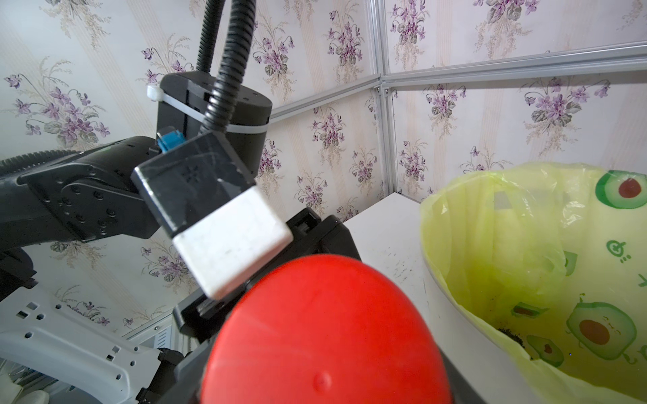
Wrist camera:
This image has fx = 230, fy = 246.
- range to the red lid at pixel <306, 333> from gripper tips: 4.1 cm
